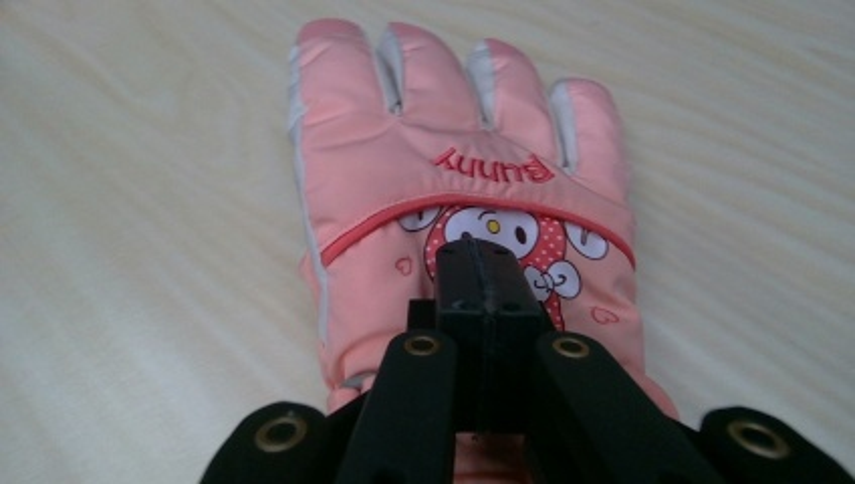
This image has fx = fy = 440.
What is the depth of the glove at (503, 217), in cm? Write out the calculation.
Real size ≈ 9.1 cm
Edge pixels: (306, 215), (632, 219)
Apparent size = √((632 − 306)² + (219 − 215)²) = 326 px
Depth = focal length × real size / apparent size = 440 × 9.1 / 326 = 12.3 cm
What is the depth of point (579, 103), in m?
0.152
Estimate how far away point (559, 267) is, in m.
0.110
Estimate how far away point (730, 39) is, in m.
0.186
